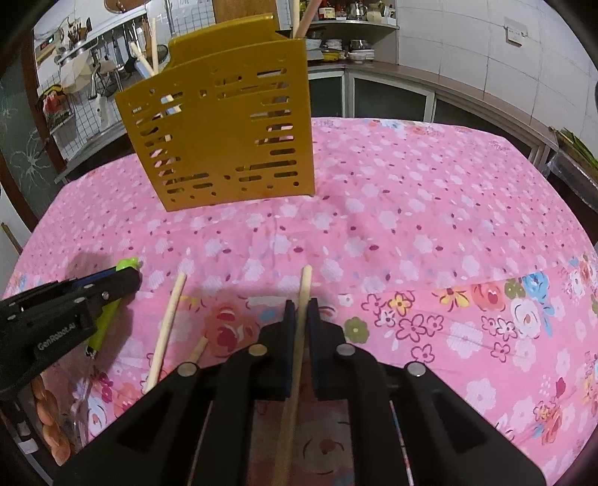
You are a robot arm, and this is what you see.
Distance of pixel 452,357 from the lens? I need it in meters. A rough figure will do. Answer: Approximately 0.10 m.
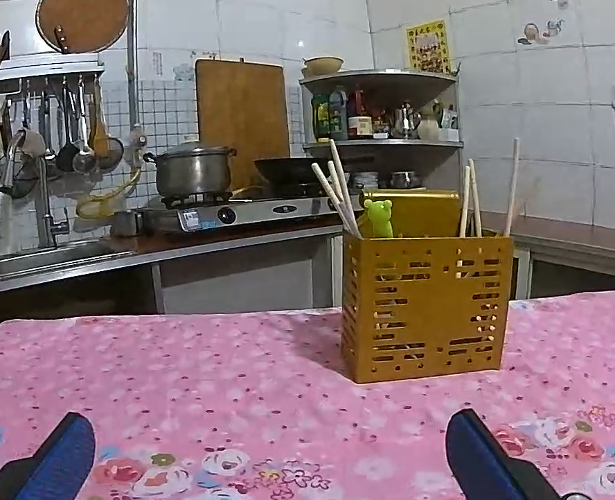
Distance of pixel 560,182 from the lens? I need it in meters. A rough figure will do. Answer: Approximately 1.56 m.
